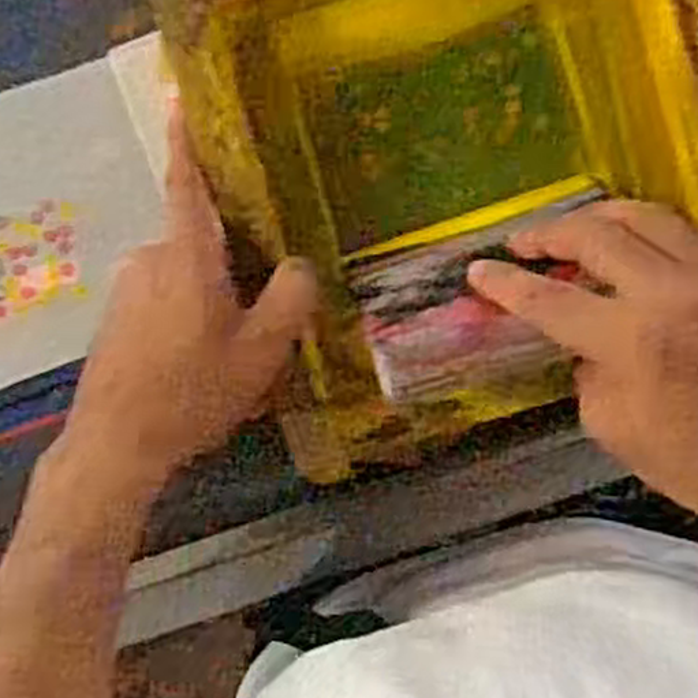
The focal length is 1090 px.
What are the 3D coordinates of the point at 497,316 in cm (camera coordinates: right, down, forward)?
(6.2, -1.4, 45.9)

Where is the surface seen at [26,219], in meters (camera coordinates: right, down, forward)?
(-0.161, -0.065, 0.532)

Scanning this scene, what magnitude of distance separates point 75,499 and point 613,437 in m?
0.22

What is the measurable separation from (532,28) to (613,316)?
16.8 centimetres

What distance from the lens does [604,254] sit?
44.3 cm

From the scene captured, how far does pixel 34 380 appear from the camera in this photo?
1.802ft

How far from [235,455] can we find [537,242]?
16.4cm

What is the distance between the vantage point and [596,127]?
531 millimetres

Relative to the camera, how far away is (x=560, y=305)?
1.449 feet

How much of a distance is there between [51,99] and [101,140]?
3.2 centimetres

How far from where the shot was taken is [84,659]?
44.2cm

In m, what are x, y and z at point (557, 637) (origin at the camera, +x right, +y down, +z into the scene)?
(0.074, 0.103, 0.393)

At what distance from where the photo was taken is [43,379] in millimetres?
549

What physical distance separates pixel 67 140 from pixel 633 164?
275 millimetres

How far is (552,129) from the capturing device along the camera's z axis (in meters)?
0.53

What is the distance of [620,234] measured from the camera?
440mm

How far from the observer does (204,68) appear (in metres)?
0.48

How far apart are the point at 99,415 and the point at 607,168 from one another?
270mm
